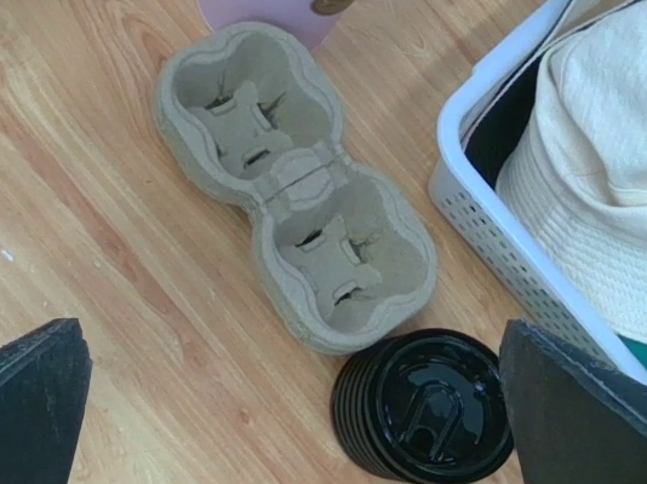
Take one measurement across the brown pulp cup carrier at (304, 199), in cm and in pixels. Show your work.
True span ≈ 21.2 cm
Endpoints: (200, 42), (392, 330)
Span in pixels = √((392 - 200)² + (330 - 42)²) = 346 px
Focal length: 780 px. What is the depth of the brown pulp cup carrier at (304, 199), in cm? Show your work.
Depth = focal length · true span / span in pixels = 780 · 21.2 / 346 = 47.8 cm
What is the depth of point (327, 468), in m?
0.506
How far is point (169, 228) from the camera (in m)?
0.513
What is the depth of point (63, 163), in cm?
50.1
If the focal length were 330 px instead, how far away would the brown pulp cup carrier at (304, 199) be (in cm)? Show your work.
Depth = focal length · true span / span in pixels = 330 · 21.2 / 346 = 20.2 cm
